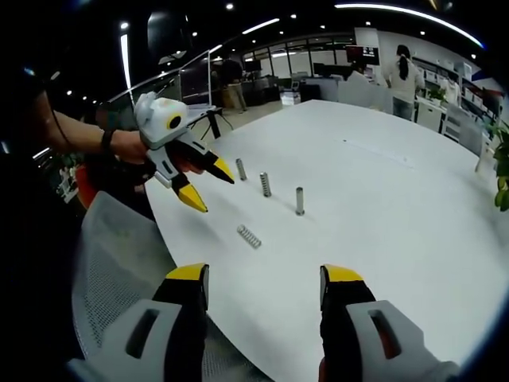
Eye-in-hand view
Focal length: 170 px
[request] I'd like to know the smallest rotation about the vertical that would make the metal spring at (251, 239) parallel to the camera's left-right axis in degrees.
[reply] about 51°
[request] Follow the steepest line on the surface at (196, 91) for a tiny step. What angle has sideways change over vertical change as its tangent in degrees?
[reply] about 13°
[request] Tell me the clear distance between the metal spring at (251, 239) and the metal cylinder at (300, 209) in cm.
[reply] about 8.5 centimetres
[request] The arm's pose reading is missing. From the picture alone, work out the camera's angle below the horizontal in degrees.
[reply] about 38°
